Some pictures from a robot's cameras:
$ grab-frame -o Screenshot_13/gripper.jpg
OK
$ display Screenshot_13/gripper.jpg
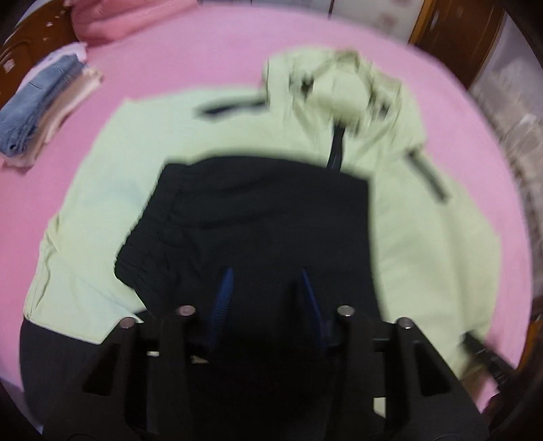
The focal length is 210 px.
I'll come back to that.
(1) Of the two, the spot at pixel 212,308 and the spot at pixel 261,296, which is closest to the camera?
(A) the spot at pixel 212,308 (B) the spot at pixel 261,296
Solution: (A)
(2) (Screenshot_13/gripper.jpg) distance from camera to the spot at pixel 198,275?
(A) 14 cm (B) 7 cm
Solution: (A)
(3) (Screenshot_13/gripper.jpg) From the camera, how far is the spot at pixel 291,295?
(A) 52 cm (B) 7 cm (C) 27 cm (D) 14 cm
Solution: (D)
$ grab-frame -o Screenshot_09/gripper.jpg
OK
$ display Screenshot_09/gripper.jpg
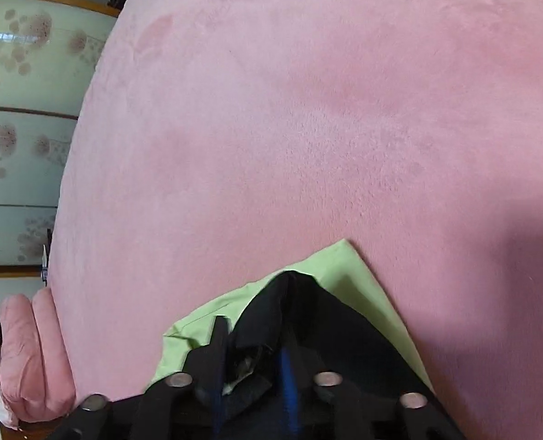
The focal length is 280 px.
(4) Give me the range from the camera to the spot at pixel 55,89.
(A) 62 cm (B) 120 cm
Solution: (B)
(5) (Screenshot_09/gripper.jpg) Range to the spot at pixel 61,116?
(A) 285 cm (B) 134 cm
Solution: (B)
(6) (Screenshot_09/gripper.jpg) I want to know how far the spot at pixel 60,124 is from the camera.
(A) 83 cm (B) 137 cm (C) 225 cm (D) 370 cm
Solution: (B)
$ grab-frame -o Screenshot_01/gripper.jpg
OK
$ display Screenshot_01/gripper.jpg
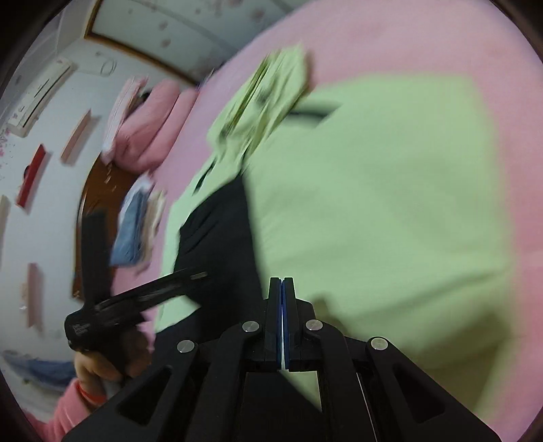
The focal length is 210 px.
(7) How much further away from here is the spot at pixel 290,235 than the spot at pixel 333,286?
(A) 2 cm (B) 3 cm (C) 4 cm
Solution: (C)
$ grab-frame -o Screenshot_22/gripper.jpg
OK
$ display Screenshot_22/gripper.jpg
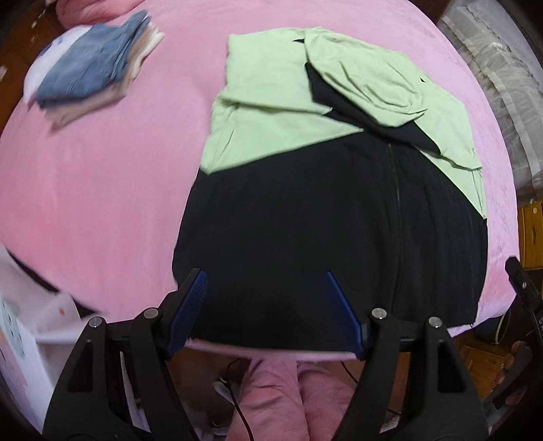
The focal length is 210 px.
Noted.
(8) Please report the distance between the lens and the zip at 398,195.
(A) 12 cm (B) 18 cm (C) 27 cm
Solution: (C)
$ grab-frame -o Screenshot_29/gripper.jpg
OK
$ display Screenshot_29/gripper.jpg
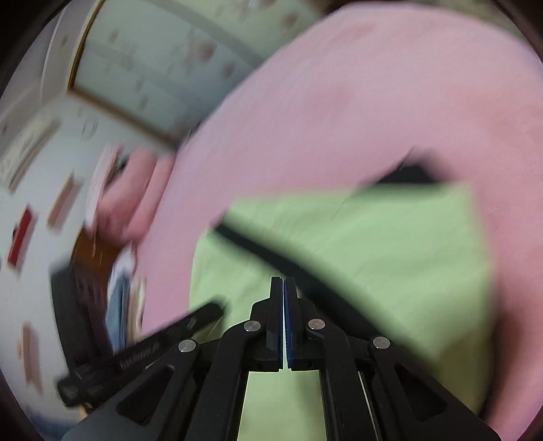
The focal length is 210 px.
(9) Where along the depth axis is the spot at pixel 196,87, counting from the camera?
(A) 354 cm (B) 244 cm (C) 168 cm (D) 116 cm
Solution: (C)
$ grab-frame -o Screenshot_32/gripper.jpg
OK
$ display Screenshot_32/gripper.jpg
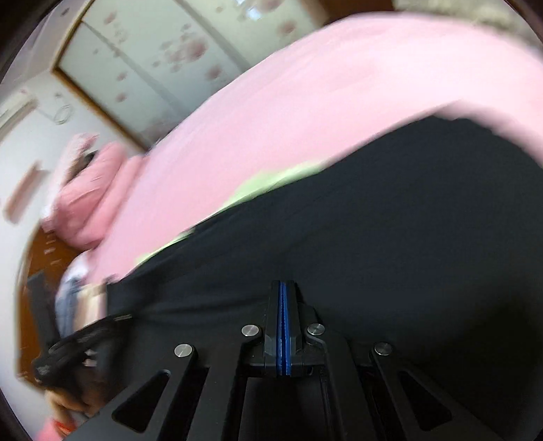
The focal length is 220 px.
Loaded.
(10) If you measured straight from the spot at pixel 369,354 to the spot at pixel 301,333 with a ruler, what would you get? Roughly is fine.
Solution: 3 cm
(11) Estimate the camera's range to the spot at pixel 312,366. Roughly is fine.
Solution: 6 cm
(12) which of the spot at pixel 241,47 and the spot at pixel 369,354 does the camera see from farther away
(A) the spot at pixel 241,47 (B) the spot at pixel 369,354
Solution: (A)
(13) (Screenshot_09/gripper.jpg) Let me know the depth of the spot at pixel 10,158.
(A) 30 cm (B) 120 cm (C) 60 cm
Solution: (B)
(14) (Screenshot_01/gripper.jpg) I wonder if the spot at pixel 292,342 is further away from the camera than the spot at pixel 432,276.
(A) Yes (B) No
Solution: (B)
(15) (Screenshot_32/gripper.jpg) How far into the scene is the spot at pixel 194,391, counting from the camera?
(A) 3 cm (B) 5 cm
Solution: (B)
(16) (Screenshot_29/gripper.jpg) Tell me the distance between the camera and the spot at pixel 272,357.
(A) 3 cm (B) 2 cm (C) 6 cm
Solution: (C)
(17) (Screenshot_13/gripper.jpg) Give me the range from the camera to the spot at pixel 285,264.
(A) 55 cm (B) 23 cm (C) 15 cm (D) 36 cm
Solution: (C)
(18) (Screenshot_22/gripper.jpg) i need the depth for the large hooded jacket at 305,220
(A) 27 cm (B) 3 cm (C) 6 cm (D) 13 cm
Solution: (A)
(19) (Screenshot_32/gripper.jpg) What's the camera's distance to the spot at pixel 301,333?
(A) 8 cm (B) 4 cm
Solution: (A)
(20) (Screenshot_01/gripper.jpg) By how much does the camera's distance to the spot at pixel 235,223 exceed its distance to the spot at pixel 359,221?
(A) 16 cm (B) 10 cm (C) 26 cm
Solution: (B)
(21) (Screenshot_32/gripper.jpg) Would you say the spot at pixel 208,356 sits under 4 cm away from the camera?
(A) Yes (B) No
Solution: (B)
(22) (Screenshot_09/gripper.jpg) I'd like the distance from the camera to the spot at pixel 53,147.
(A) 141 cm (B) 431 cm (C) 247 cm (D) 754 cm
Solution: (A)
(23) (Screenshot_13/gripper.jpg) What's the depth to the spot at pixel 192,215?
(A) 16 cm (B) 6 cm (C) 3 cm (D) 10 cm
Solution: (A)
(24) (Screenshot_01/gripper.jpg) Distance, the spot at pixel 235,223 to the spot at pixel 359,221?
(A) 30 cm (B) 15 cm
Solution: (B)
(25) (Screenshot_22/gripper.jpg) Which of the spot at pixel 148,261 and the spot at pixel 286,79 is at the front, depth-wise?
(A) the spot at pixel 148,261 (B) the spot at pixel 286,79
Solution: (A)
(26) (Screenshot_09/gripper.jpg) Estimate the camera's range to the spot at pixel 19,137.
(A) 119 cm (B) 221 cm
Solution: (A)
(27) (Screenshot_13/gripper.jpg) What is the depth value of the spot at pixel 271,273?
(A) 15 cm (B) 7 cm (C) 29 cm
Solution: (A)
